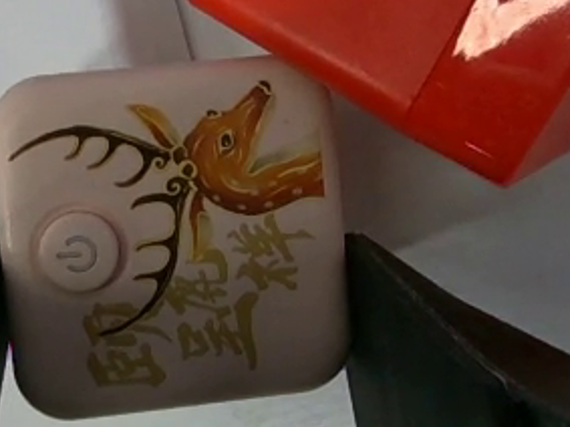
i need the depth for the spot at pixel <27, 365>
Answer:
5 in
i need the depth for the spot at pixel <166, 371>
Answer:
5 in
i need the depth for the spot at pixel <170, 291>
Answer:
5 in
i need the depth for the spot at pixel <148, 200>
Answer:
5 in
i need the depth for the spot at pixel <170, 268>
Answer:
5 in
